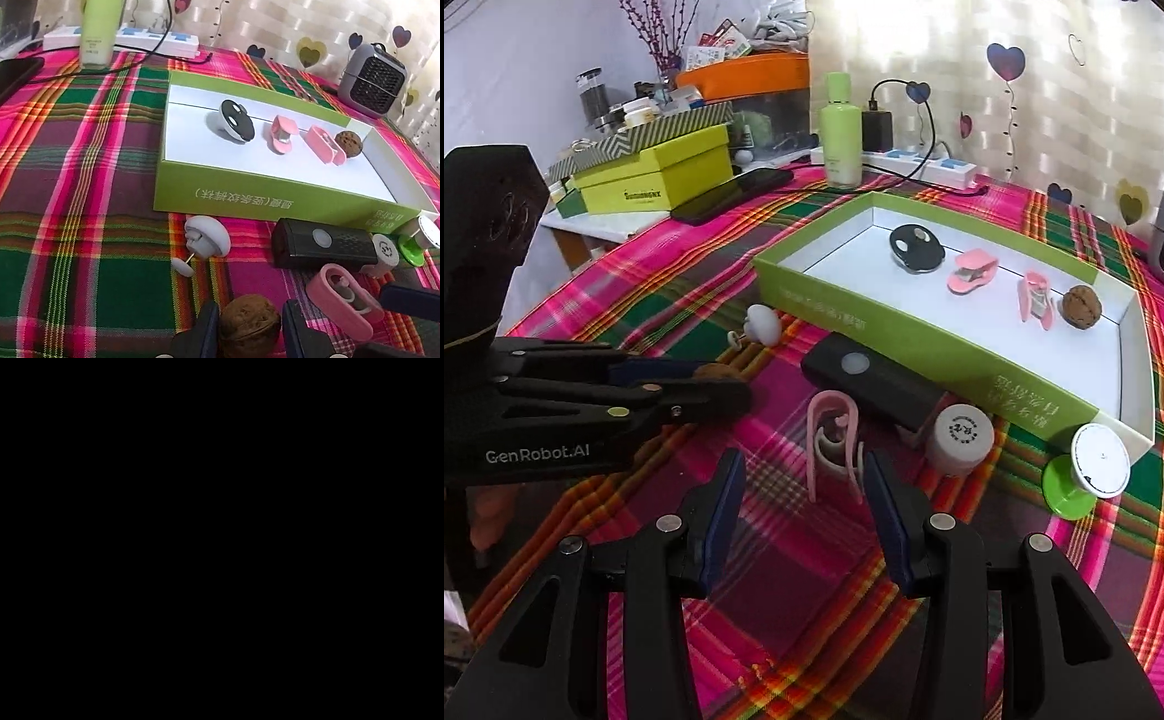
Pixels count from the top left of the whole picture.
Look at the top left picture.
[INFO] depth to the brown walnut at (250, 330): 9.5 centimetres.
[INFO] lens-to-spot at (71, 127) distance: 20.5 centimetres.
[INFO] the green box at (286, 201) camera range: 16.3 centimetres.
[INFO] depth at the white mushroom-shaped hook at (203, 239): 12.9 centimetres.
